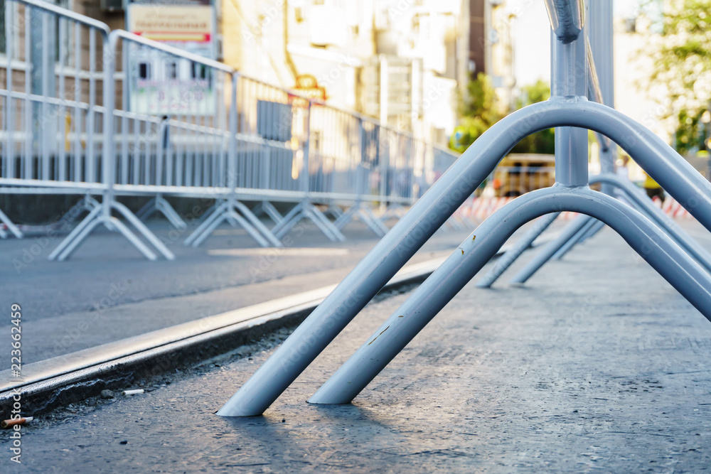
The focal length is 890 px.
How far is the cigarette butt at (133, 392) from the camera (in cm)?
272.4
